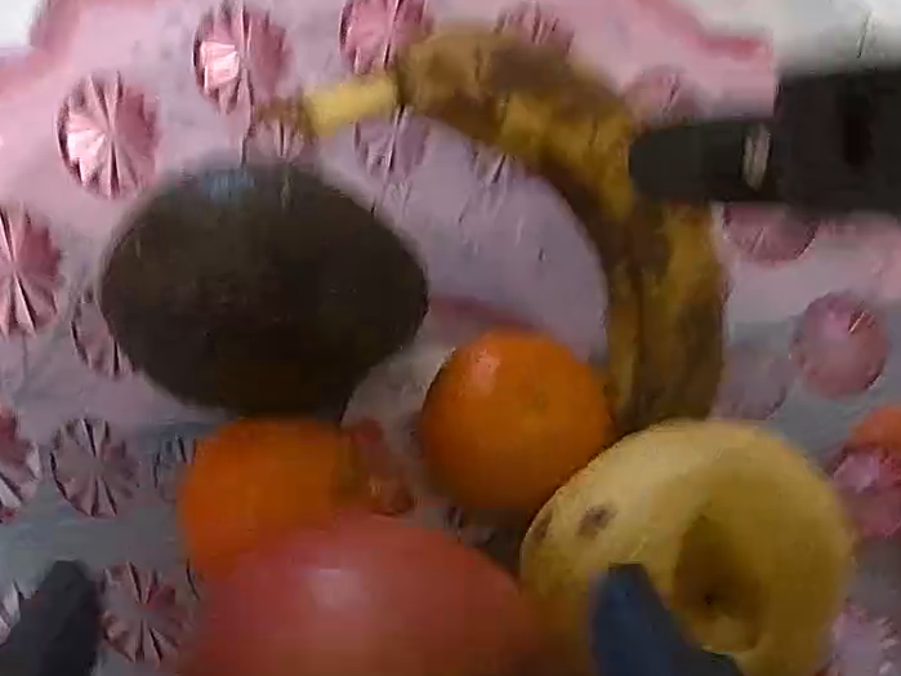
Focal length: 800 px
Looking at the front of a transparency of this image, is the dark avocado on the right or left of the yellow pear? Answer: left
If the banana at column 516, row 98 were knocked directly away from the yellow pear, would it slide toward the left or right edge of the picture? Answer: left
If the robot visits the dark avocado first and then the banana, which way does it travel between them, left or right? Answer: right
